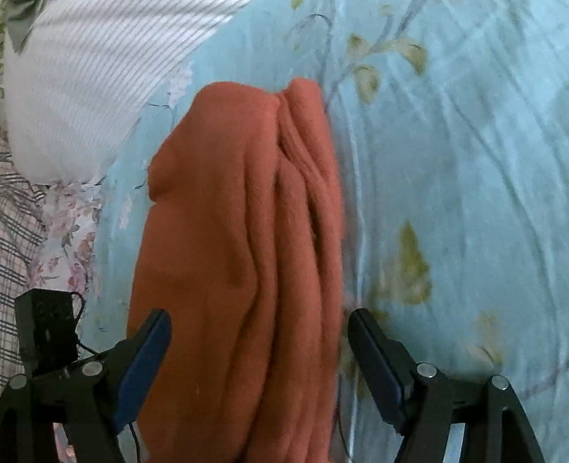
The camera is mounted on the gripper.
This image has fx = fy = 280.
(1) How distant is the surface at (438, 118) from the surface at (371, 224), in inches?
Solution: 2.2 in
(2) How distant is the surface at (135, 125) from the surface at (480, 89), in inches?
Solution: 20.2 in
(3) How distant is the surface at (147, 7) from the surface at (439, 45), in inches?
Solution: 13.1 in
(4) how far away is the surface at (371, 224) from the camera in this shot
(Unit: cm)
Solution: 12.1 cm
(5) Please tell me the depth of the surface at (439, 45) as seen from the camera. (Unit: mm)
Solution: 94 mm
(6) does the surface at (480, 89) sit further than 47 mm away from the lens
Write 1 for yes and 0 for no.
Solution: 1
